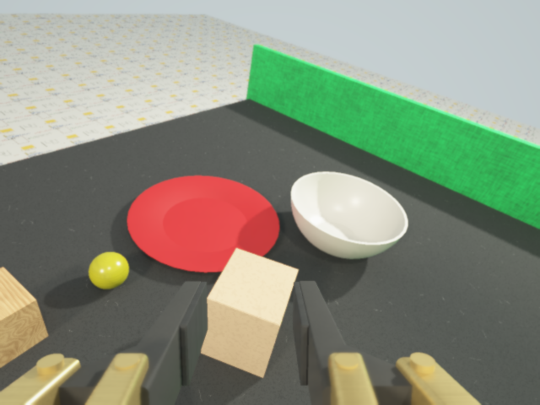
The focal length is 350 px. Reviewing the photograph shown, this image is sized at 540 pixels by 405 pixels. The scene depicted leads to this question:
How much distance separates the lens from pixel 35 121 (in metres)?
1.947

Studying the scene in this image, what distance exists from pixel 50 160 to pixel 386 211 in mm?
579

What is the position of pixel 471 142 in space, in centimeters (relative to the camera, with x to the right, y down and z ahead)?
(41.8, -12.5, 71.8)

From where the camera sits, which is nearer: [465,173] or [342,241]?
[342,241]

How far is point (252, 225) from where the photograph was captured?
54.3cm

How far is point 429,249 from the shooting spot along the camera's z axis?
23.06 inches

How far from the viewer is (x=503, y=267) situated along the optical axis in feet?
1.909

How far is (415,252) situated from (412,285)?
0.266 feet

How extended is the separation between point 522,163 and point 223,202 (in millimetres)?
588

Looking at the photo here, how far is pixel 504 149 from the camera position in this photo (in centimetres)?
68.8

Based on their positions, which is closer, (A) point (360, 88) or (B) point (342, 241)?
(B) point (342, 241)

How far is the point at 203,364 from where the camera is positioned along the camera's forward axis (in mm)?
360

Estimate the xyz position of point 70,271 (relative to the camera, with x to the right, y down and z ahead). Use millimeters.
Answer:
(-244, 84, 424)

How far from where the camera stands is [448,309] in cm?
48.3

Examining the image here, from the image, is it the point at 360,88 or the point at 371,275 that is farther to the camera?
the point at 360,88

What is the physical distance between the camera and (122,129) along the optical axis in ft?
6.708

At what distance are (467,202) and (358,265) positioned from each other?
37.3 cm
